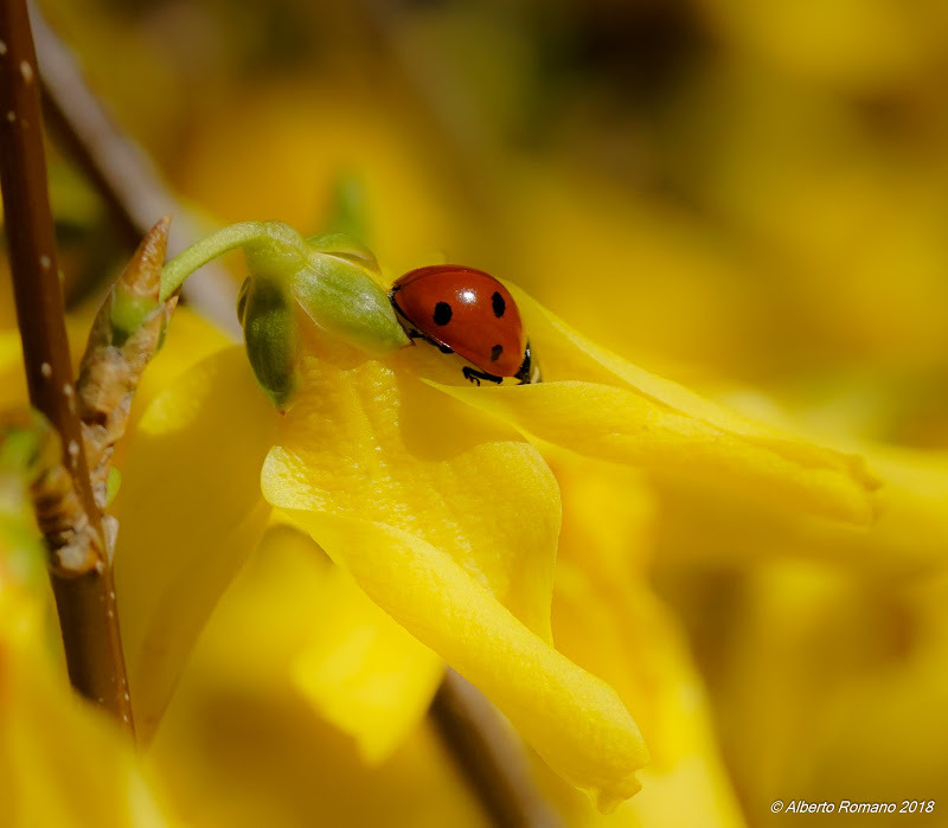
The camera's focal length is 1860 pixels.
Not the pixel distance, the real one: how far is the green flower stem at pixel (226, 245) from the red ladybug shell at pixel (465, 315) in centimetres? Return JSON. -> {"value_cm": 1.2}
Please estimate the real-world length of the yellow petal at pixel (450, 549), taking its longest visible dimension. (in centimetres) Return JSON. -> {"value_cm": 2.2}
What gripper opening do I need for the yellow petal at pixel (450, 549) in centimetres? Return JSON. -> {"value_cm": 0.9}
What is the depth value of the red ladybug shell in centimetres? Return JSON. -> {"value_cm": 7.9}
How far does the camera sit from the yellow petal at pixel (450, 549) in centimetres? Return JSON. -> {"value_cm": 7.6}
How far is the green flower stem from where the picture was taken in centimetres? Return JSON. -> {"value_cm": 7.3}
